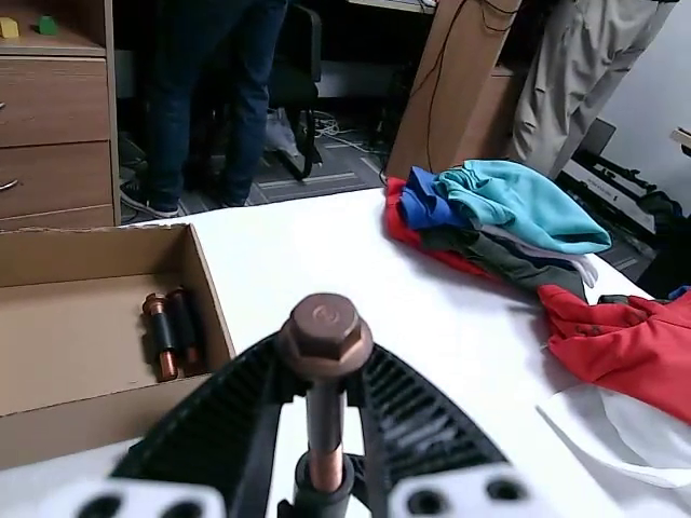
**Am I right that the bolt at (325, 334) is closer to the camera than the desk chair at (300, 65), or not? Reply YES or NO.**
YES

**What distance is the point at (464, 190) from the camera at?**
50.3 cm

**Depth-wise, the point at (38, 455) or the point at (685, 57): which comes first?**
The point at (38, 455)

